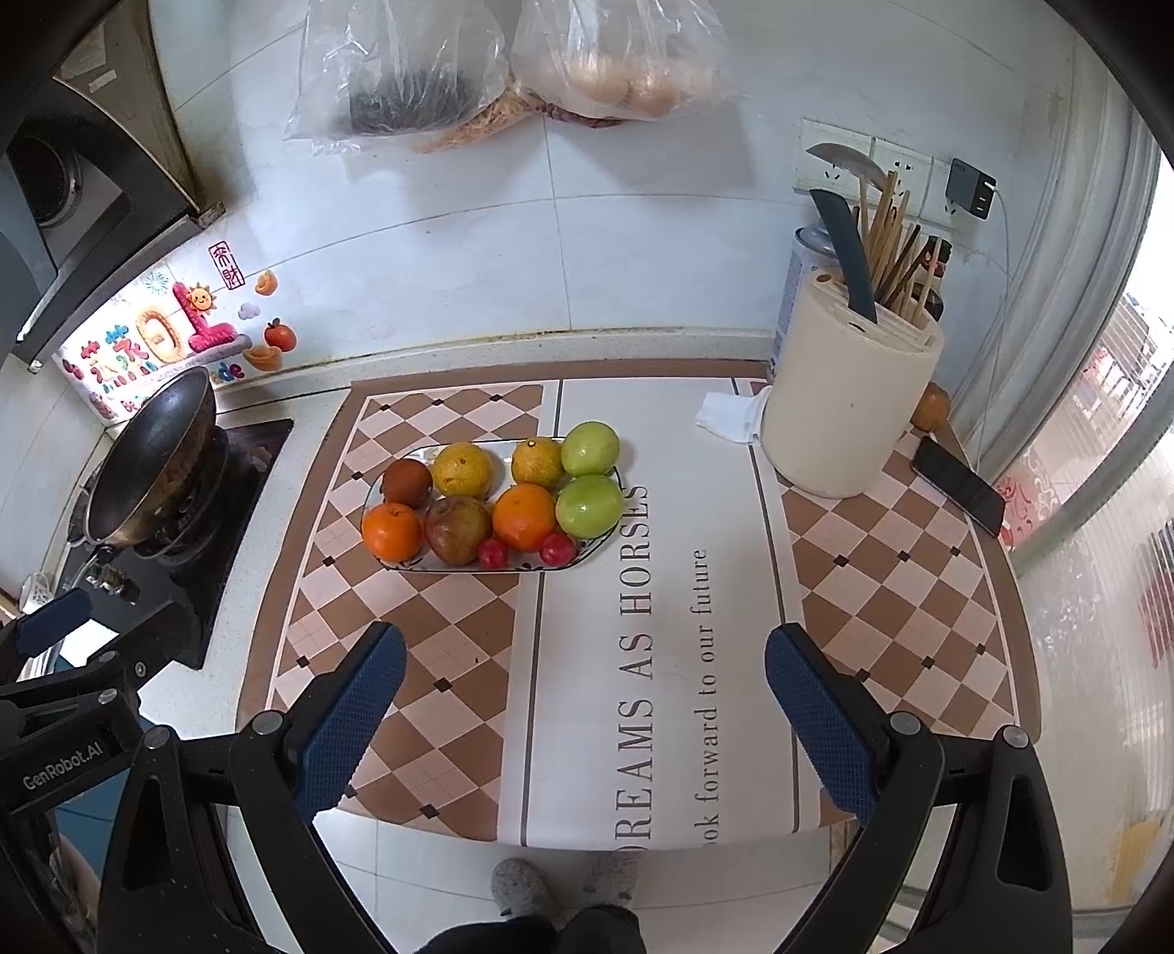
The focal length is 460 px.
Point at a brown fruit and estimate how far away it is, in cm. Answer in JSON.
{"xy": [458, 525], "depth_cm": 39.0}
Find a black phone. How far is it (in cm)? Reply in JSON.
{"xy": [935, 461], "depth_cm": 44.6}
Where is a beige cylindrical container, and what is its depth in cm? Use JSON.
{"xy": [850, 379], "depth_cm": 32.7}
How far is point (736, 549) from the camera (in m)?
0.422
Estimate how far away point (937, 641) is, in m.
0.337
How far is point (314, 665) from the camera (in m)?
0.382
